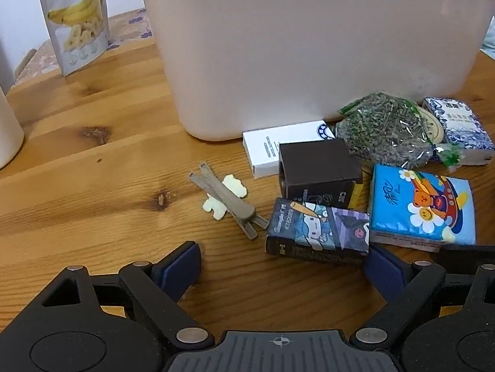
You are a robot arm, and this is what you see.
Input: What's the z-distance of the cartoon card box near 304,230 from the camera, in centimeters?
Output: 14.7
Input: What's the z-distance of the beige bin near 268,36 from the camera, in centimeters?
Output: 15.6
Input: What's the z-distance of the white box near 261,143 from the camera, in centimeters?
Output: 20.1
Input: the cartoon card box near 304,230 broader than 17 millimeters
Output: yes
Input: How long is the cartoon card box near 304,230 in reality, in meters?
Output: 0.049
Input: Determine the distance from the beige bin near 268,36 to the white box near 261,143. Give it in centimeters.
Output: 7.2
